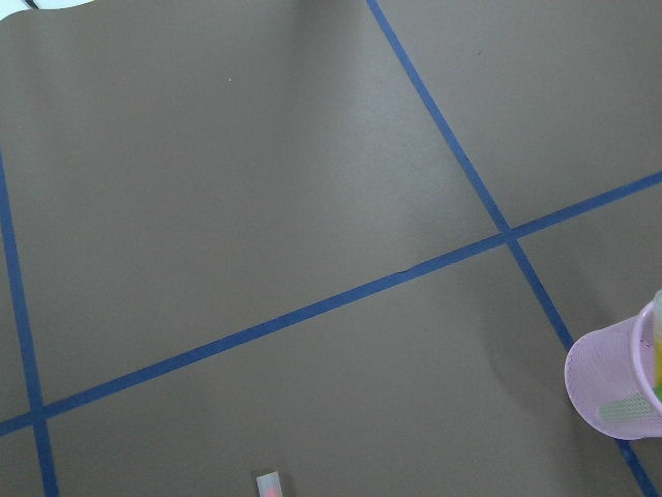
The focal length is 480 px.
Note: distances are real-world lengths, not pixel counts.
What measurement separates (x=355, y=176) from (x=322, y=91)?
0.10 m

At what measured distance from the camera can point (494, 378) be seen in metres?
0.37

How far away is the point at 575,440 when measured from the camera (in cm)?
35.8

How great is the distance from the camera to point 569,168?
439 mm

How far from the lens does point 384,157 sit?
44.3 cm

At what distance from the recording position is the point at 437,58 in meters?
0.48

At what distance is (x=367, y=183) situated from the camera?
434 mm

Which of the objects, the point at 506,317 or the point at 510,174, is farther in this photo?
the point at 510,174

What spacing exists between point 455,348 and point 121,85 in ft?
1.31

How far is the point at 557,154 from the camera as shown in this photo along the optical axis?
0.44 m

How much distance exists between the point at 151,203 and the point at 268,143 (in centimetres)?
11.9

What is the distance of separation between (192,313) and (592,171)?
1.230 feet

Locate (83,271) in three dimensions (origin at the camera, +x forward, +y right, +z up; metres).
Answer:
(0.405, -0.209, -0.018)

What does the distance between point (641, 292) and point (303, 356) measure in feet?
0.93

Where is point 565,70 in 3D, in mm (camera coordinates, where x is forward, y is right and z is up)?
(477, 233, 179)

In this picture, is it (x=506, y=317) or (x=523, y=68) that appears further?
(x=523, y=68)

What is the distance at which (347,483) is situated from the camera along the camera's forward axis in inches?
13.73

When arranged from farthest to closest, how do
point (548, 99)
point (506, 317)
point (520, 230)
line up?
1. point (548, 99)
2. point (520, 230)
3. point (506, 317)

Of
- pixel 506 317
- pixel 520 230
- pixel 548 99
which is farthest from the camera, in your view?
pixel 548 99

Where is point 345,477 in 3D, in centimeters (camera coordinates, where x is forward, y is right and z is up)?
(35.0, 1.1, -16.6)

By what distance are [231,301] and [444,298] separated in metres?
0.18

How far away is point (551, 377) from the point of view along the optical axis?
37.4cm

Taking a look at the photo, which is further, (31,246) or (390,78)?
(390,78)
